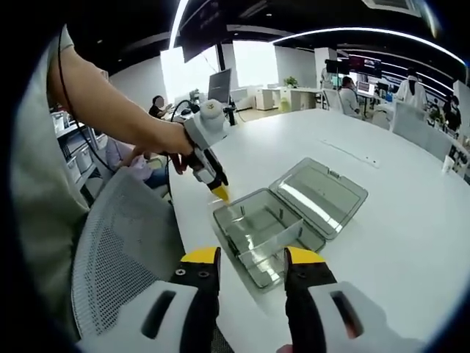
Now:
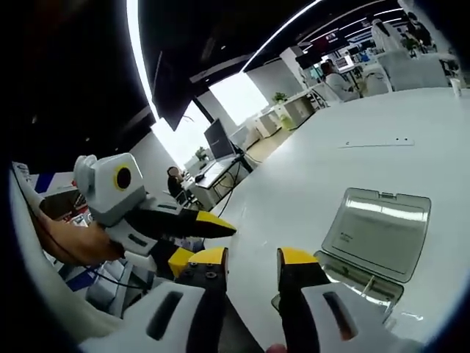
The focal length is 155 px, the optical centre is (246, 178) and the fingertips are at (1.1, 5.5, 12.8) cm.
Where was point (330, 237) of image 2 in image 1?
[278, 183]
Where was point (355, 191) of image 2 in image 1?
[311, 161]
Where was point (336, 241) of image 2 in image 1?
[281, 188]
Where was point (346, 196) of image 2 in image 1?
[302, 162]
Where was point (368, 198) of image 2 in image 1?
[319, 170]
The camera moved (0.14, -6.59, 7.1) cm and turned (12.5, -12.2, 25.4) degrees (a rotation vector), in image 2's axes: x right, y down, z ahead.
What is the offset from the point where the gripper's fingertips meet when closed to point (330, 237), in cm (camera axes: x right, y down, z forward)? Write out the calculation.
Match in image 1: (278, 183)
Lens distortion: too large to triangulate
Estimated depth ≈ 21.6 cm
Right of the camera ≈ 13.9 cm
Down from the camera ≈ 9.7 cm
From the fingertips = (right, down, depth) - fingertips = (13.9, 9.7, 21.6) - (1.1, 5.5, 12.8) = (12.8, 4.2, 8.8) cm
Is that point where the fingertips would close? no
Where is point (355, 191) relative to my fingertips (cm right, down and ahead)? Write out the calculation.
Match in image 1: (311, 161)
Lens distortion: too large to triangulate
Estimated depth ≈ 22.1 cm
Right of the camera ≈ 18.8 cm
Down from the camera ≈ 2.3 cm
From the fingertips = (right, down, depth) - fingertips = (18.8, 2.3, 22.1) - (1.1, 5.5, 12.8) = (17.7, -3.2, 9.3) cm
Is that point where the fingertips would close? no
